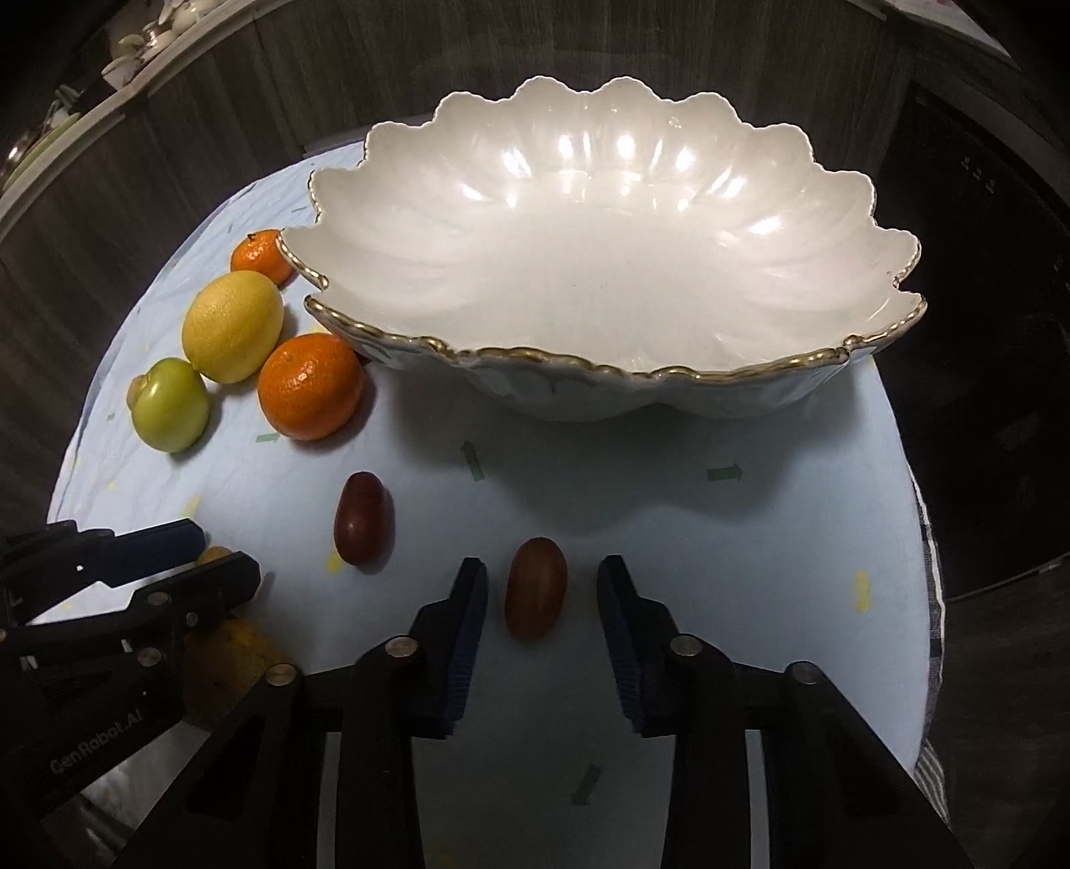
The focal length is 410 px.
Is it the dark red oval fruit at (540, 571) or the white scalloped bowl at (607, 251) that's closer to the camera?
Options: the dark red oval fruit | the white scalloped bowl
the dark red oval fruit

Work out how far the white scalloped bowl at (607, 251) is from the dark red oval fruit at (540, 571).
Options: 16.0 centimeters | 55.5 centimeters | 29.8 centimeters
16.0 centimeters

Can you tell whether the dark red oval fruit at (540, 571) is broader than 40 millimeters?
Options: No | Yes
No

